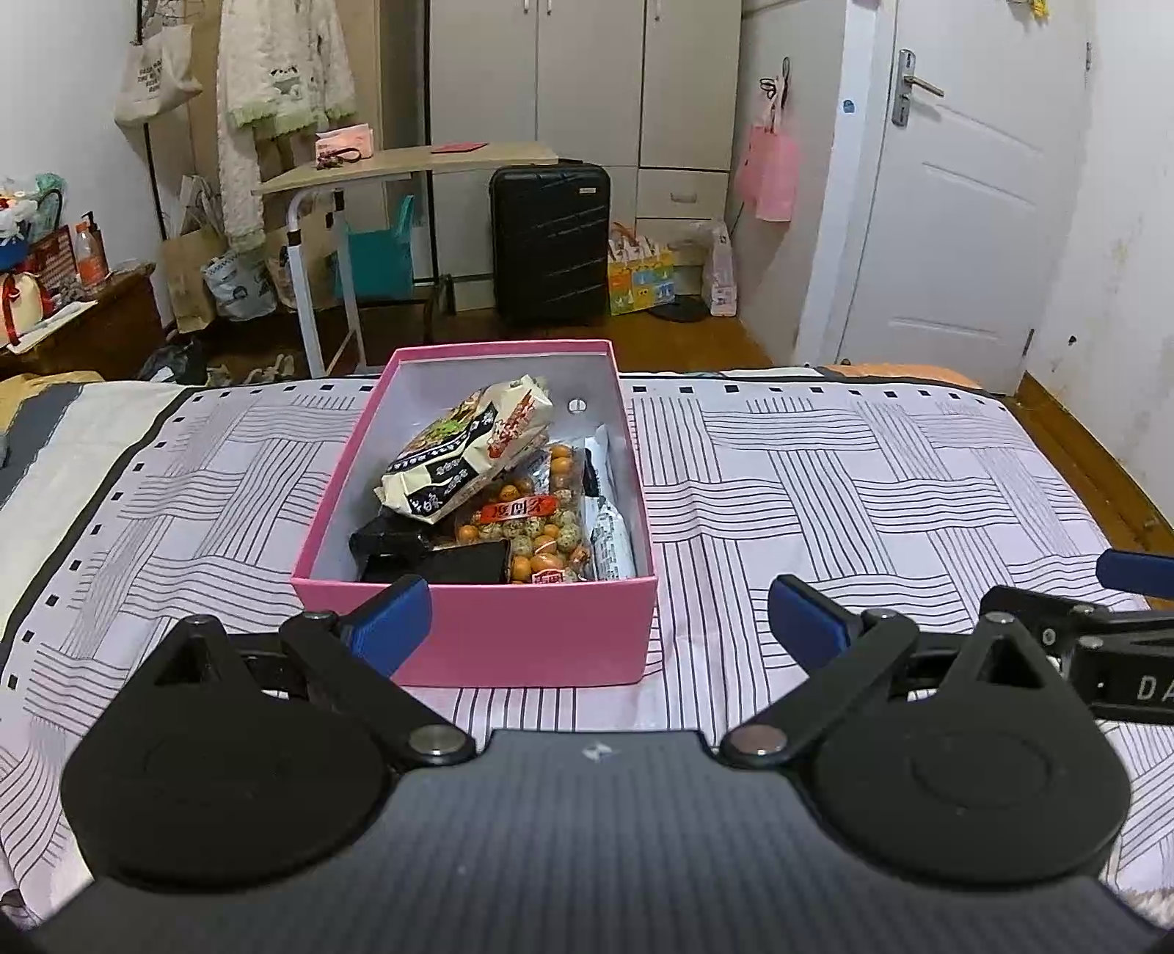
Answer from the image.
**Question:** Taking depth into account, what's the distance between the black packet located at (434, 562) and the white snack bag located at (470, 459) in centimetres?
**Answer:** 7.4 centimeters.

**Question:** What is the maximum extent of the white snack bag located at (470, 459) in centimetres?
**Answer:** 13.5 centimeters.

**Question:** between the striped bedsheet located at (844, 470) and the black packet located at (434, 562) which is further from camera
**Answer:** The striped bedsheet.

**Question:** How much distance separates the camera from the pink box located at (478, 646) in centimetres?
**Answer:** 29.1 centimeters.

